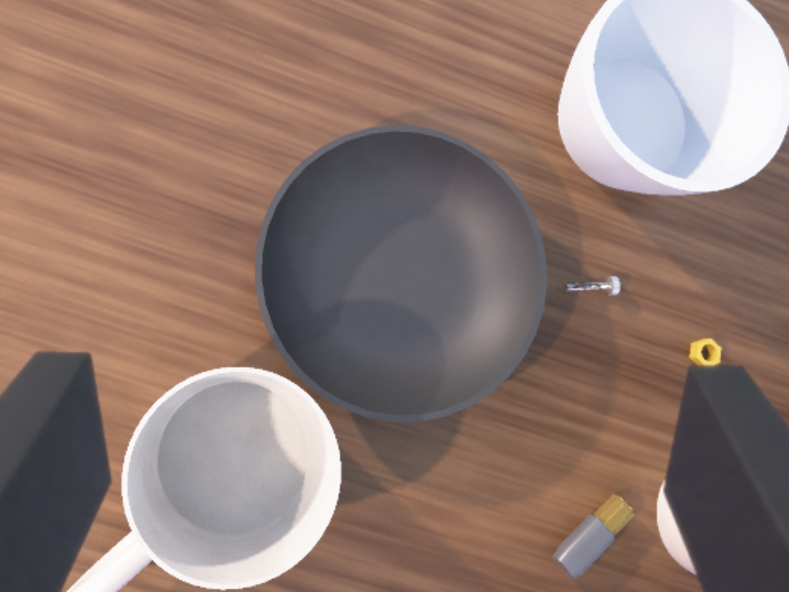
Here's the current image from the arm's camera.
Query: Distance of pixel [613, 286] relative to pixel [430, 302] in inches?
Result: 3.6in
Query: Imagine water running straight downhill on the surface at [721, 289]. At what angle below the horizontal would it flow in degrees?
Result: 0°
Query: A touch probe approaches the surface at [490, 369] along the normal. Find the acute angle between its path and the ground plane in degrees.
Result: 34°
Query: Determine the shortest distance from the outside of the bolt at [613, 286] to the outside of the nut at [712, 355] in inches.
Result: 1.9in
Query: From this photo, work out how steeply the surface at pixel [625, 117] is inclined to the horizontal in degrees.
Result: 0°
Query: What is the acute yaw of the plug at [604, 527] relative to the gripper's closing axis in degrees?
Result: 42°
